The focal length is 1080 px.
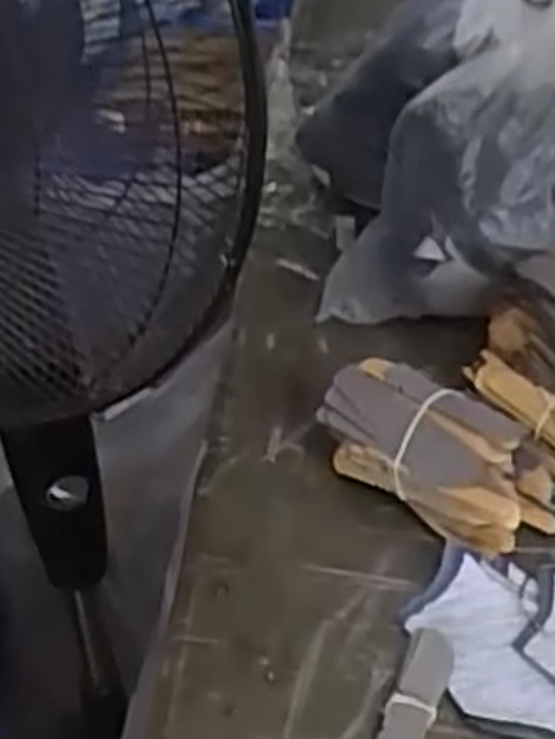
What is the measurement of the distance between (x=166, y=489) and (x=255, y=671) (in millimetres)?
421

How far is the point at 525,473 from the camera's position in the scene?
56.5 centimetres

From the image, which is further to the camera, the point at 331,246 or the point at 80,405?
the point at 331,246

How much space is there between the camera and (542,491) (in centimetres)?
57.1

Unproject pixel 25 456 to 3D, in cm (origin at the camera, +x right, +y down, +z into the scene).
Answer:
(-18.2, 6.4, 79.0)

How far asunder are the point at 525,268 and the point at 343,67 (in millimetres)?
513

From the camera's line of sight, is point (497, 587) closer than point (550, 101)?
Yes

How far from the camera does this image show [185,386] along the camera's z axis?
32.04 inches

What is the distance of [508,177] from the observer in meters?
0.652

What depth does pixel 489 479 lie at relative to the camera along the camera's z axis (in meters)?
0.534

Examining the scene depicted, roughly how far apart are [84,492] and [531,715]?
426 millimetres

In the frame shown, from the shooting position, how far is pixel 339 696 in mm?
475

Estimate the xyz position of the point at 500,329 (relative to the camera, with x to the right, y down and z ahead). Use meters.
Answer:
(0.137, -0.024, 0.662)

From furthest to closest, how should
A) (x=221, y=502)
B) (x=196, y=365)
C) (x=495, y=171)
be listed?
(x=196, y=365) → (x=495, y=171) → (x=221, y=502)

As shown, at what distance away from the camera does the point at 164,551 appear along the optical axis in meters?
0.936

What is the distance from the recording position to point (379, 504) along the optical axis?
58.5 cm

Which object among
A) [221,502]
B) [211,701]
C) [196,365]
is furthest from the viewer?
[196,365]

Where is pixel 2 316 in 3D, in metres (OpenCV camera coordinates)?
(-0.155, -0.030, 0.624)

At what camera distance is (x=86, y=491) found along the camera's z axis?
0.800m

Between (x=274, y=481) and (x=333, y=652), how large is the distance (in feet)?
0.411

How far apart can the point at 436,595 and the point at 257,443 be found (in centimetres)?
15.1

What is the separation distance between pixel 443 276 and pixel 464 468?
17.7 cm

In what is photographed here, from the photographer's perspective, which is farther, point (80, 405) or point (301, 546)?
point (80, 405)
